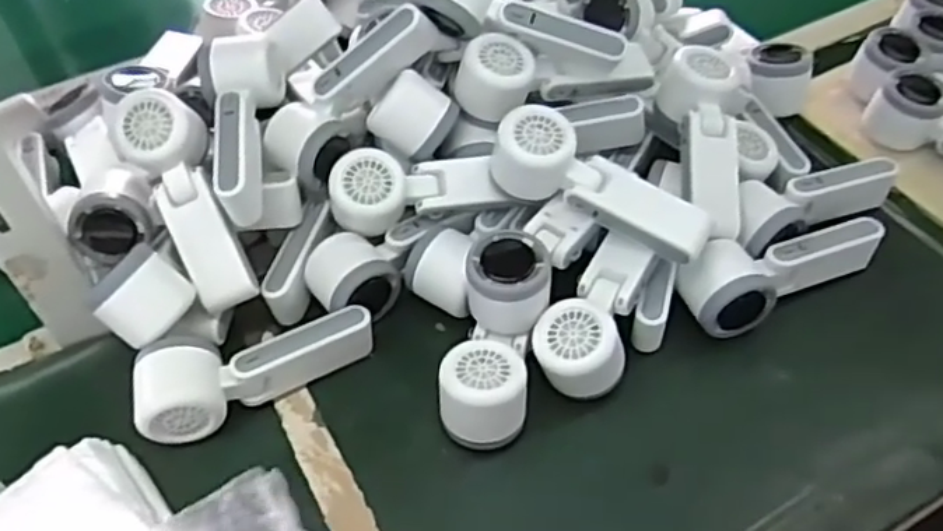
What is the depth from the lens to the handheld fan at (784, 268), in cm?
61.9
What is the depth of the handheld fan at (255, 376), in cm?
57.8
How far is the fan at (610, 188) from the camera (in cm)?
59.3
